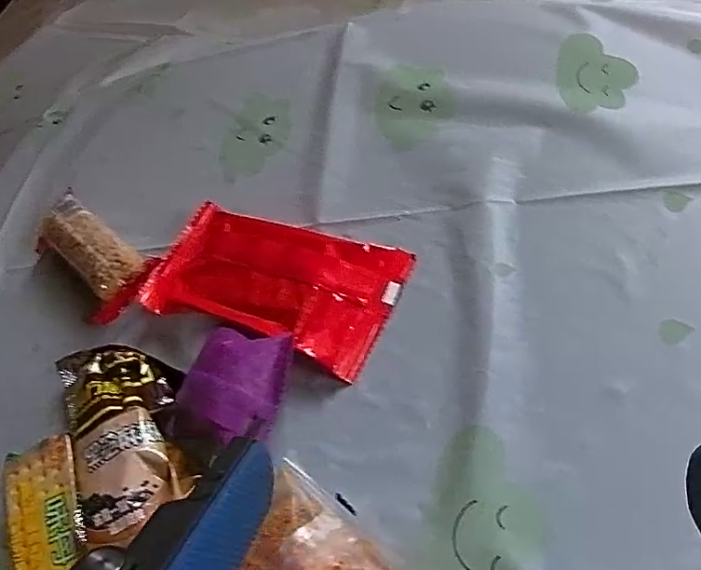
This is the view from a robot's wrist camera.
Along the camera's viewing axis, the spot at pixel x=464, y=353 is 21.8 cm out.
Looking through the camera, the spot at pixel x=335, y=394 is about 22.6 cm away.
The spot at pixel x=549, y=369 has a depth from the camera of 20.3 cm.
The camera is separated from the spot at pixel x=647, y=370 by 19.0 cm.
